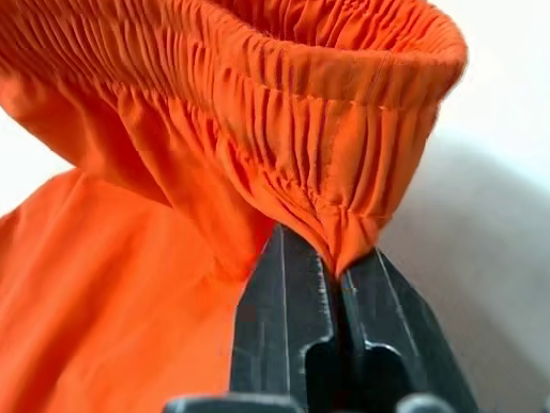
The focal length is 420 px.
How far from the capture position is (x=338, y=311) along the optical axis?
0.07 meters

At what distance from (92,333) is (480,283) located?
0.15 m

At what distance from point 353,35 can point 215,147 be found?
0.04 meters

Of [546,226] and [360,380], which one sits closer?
[360,380]

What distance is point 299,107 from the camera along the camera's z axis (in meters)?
0.07

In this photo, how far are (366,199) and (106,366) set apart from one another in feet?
0.47

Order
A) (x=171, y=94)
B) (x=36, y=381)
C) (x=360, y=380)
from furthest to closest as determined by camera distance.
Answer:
(x=36, y=381)
(x=171, y=94)
(x=360, y=380)

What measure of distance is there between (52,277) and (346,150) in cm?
18.6

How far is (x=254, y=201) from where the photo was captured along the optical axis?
8.3 cm

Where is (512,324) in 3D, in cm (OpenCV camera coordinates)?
(7.3, 3.7, 12.9)

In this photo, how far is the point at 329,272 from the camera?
0.222 ft

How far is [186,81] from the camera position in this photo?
0.285 ft

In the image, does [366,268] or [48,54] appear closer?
[366,268]

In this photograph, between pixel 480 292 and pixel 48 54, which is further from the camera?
pixel 480 292

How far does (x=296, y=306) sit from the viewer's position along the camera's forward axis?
62mm

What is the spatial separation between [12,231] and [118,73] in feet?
0.64

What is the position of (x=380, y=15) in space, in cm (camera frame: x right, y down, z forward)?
(2.2, -4.0, 8.6)

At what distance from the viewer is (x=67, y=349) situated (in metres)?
0.18

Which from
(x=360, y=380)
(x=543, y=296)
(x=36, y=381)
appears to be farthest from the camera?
(x=36, y=381)

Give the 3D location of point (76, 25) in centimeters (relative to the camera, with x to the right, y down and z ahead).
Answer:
(-4.3, -3.9, 9.1)

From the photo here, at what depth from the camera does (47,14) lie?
0.09 m

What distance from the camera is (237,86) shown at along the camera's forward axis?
0.07 metres

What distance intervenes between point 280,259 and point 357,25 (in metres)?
0.06
